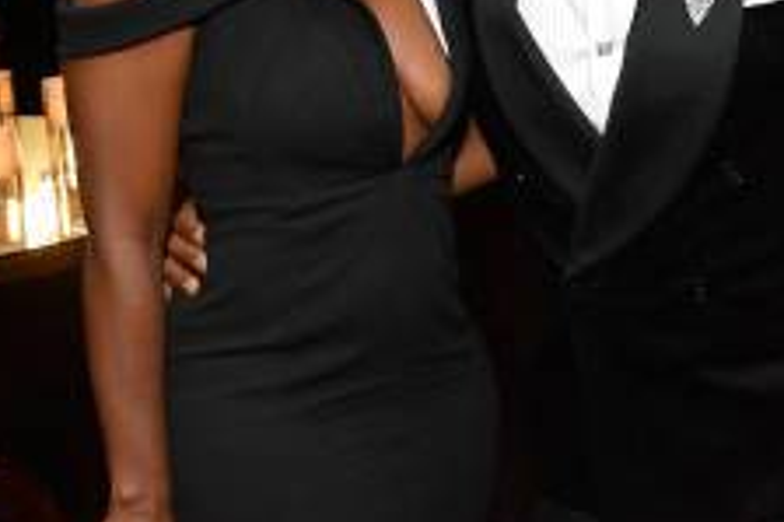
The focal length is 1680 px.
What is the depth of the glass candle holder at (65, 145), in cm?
320.9
